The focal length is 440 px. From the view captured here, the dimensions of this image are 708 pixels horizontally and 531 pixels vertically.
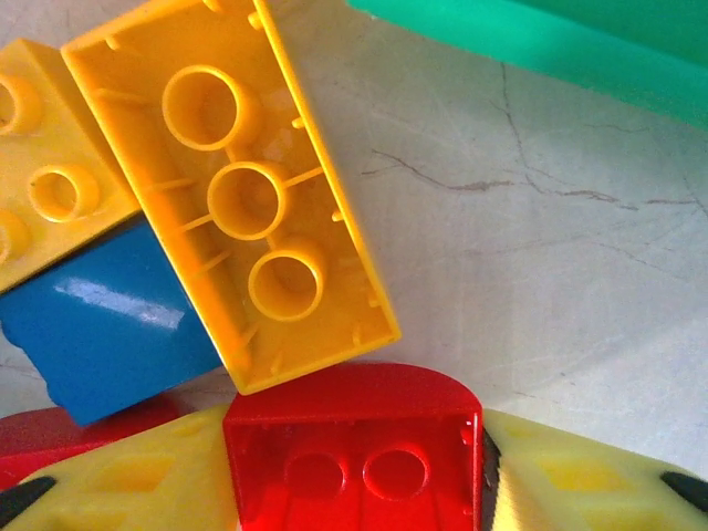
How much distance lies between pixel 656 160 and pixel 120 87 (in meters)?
0.102

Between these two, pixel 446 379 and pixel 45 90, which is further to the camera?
pixel 446 379

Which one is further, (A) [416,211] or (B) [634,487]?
(A) [416,211]

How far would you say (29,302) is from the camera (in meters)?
0.084

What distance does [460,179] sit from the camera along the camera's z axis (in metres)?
0.091

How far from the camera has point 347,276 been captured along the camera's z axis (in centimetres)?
7.8

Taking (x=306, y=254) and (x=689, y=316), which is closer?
(x=306, y=254)

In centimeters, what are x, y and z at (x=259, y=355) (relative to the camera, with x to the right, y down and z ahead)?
(-1.7, 1.6, 8.1)

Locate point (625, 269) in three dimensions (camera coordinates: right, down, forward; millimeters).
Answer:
(61, 1, 95)

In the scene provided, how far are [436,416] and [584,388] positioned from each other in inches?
1.89

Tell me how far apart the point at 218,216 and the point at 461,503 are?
0.221 feet

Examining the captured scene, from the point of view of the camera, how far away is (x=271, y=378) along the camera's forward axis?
0.078 m

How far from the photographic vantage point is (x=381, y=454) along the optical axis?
0.078 meters

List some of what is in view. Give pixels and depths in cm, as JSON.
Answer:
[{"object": "glossy blue brick", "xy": [100, 321], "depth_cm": 8.4}, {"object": "green plastic bin", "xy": [575, 50], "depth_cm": 5.3}, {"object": "red round-ended plastic brick", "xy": [354, 454], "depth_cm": 7.9}, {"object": "pale marbled bench", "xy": [553, 266], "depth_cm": 9.5}, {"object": "long yellow-orange plastic brick", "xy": [232, 188], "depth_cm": 7.3}]

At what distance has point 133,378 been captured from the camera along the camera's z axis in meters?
0.088

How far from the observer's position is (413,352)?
10.1cm

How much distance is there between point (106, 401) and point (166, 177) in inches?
1.93

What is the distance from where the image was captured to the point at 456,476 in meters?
0.079
